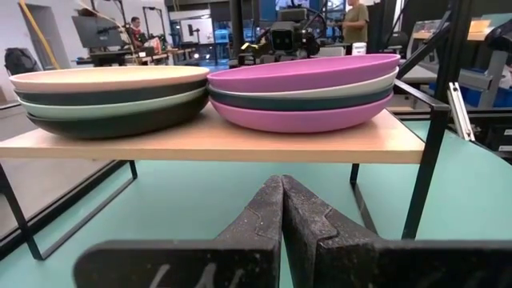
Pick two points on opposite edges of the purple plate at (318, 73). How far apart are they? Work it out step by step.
Actual size ~ 15.8 cm
Edges: (212, 84), (396, 64)
Size in the image = sqrt((396 - 212)**2 + (84 - 64)**2) = 185 px
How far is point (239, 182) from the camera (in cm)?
44.8
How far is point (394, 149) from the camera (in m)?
0.189
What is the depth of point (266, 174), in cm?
46.5
